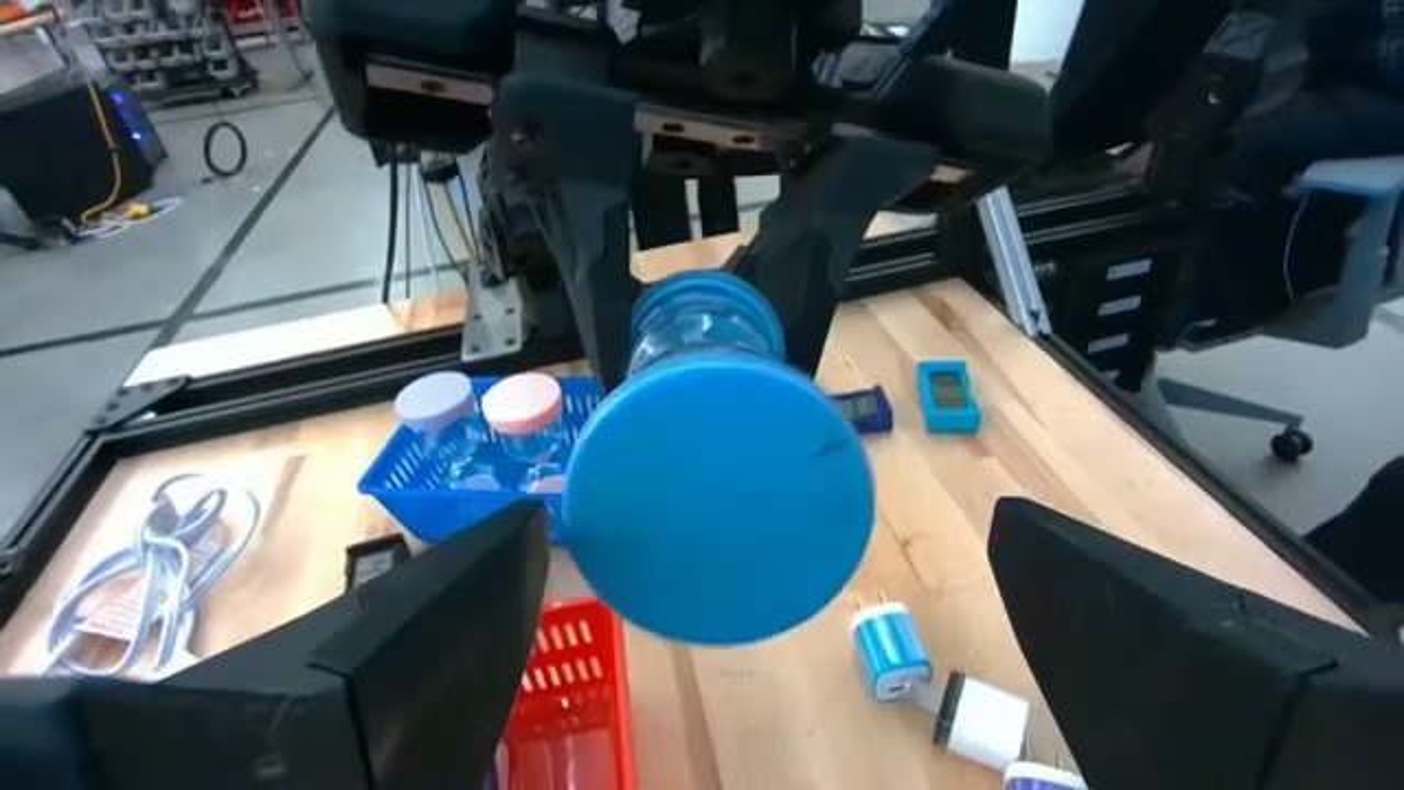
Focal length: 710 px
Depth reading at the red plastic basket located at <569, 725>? Depth: 34.4 cm.
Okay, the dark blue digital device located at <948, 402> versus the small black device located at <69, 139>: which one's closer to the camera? the dark blue digital device
